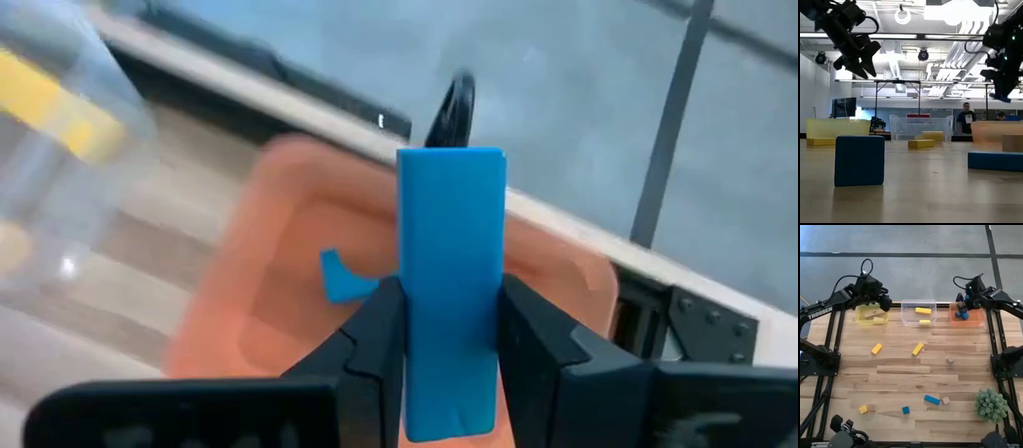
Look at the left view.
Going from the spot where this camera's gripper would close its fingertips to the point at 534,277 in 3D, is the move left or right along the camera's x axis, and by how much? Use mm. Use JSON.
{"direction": "right", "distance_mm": 72}

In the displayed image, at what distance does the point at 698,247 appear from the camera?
104.3 cm

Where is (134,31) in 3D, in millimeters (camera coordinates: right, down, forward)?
(-181, -129, 267)

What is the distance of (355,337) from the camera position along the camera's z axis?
7.2 cm

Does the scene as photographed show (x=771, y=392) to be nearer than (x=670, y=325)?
Yes

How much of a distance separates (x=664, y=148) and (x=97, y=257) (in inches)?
50.45

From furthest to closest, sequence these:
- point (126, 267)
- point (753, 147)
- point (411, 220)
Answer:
point (753, 147) → point (126, 267) → point (411, 220)

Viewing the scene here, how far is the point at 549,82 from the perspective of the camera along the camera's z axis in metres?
1.120

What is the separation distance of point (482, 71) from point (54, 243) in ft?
3.422

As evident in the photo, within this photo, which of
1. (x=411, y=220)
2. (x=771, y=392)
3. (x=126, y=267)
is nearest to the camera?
(x=771, y=392)

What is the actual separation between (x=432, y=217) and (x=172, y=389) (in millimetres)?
60

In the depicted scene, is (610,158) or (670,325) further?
(610,158)

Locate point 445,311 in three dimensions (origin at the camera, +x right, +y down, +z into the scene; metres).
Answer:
(0.009, 0.019, 0.089)

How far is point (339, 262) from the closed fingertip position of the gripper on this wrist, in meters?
0.137

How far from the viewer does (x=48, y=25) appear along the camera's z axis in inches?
9.63

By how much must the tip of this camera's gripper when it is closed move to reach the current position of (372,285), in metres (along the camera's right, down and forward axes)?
(-0.030, 0.016, 0.125)

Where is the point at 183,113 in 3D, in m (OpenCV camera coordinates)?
(-0.144, -0.072, 0.261)

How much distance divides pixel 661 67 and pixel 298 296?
4.417 ft

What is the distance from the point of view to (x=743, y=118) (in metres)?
1.185

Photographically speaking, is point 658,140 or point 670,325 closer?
point 670,325

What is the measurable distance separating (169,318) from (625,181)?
1115 millimetres

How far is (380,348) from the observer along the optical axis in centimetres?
6.8

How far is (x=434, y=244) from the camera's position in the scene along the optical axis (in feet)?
0.289

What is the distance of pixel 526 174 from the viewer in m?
1.029

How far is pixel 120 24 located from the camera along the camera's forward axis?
0.267 m

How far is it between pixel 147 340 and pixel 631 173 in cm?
115.3

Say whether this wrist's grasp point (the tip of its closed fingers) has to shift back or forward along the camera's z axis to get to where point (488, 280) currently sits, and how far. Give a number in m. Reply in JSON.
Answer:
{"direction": "back", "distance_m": 0.019}
